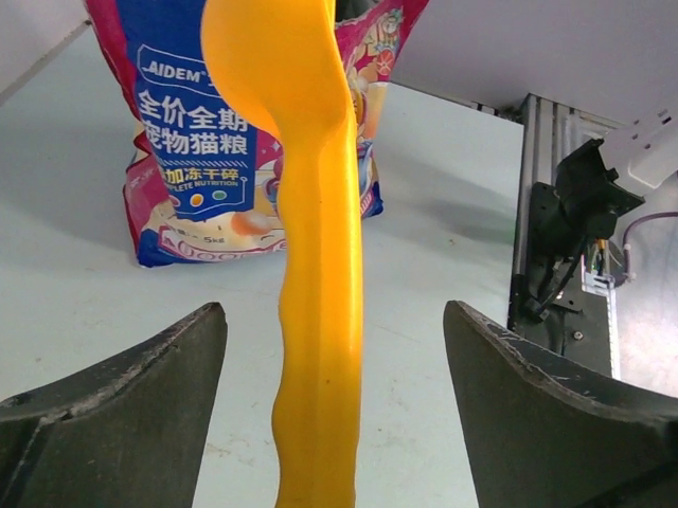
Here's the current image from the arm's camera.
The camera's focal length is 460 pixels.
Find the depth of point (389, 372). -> 18.9 inches
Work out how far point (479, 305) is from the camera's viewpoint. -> 21.3 inches
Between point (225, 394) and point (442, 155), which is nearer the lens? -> point (225, 394)
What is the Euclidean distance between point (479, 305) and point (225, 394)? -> 12.0 inches
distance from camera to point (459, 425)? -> 18.1 inches
